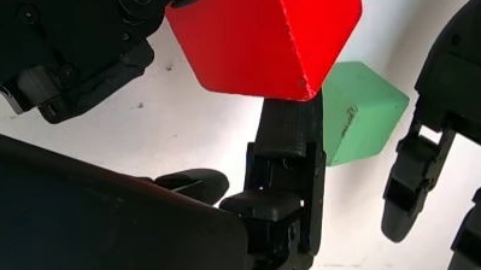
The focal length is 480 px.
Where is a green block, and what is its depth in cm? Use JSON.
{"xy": [363, 106], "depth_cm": 27.5}
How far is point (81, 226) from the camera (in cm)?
6.5
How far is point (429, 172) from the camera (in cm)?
29.3
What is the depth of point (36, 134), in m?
0.229
